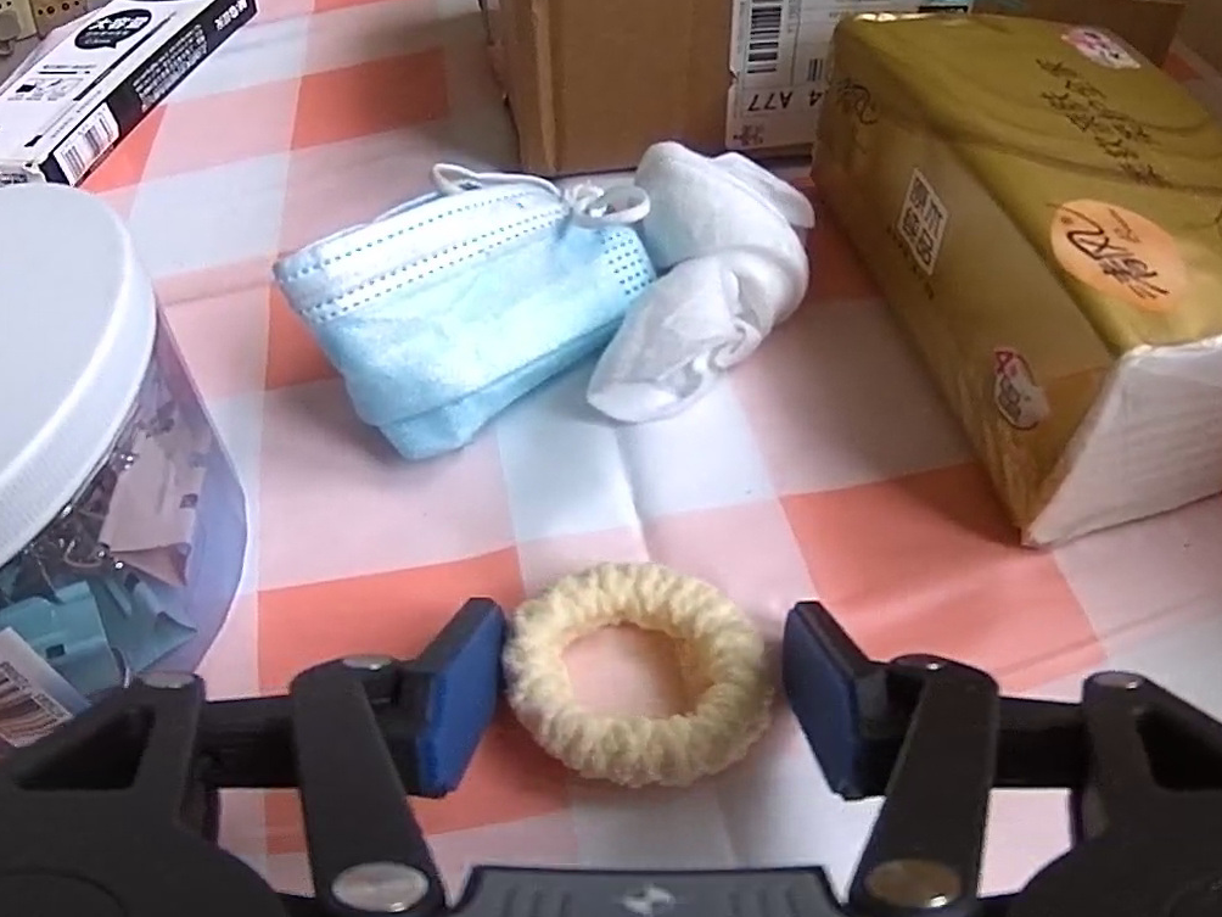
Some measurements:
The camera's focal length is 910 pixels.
For the cream scrunchie, the width is 4.3 centimeters.
Of the cream scrunchie and the blue mask at (450, 305), the camera is farther from the blue mask.
